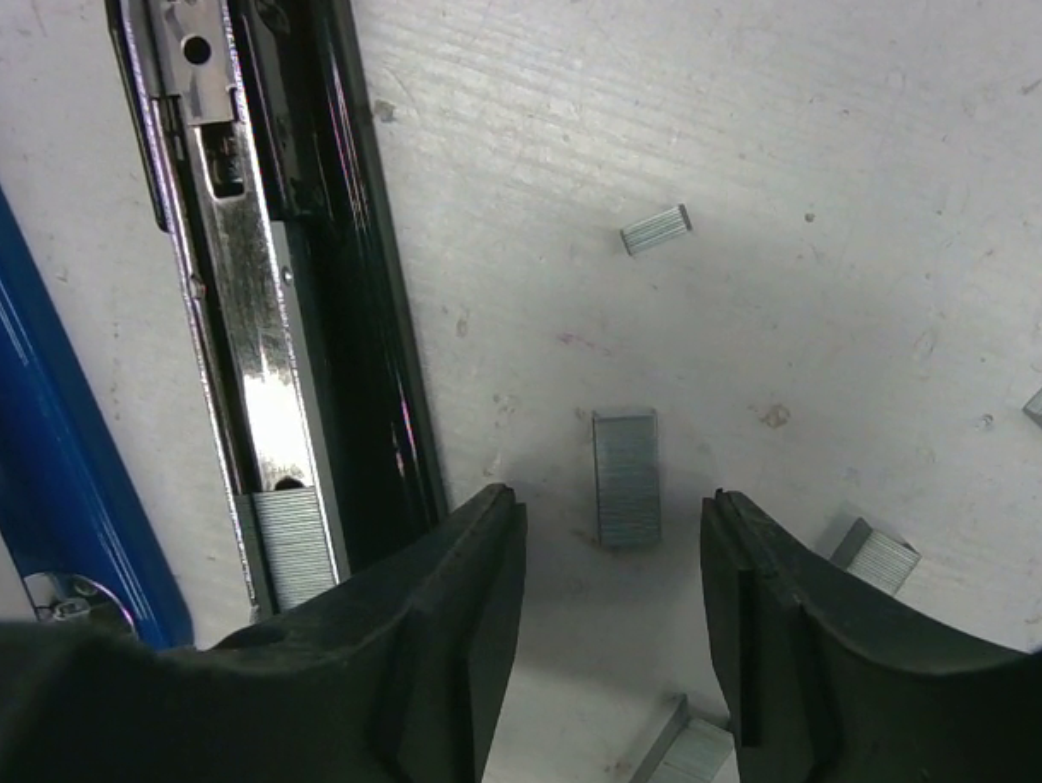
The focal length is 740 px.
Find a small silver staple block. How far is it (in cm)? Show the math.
Pixel: (665, 226)
Edges: (623, 244), (688, 216)
Apparent size = sqrt((688 - 623)^2 + (244 - 216)^2) = 71 px
True size ≈ 1.3 cm
Depth = focal length * true size / apparent size = 740 * 1.3 / 71 = 13.5 cm
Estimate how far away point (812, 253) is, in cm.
14.3
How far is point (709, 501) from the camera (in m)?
0.14
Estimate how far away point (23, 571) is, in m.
0.14
